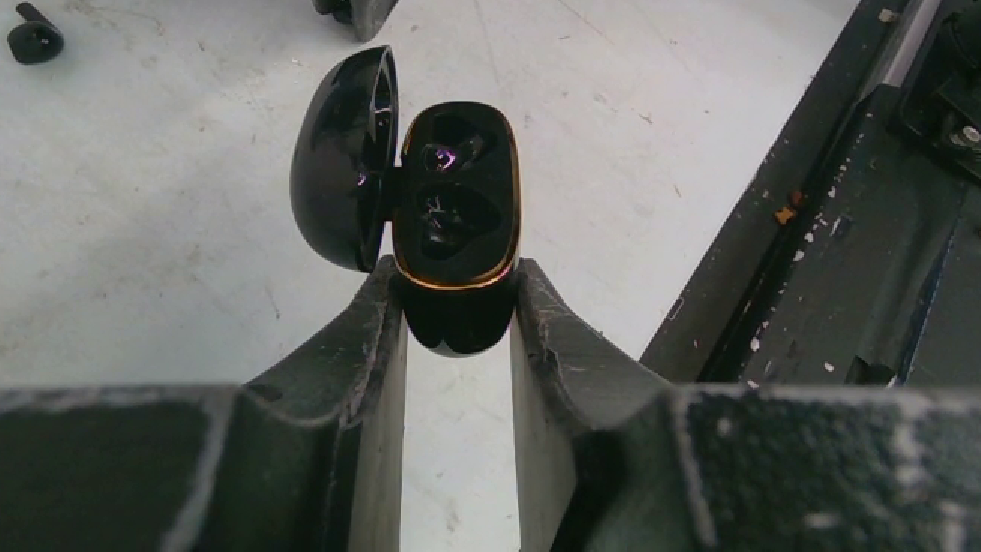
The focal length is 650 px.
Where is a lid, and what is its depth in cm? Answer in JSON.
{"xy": [347, 143], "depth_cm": 11.1}
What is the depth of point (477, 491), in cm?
21.2
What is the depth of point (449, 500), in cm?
20.9
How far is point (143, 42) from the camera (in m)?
0.26
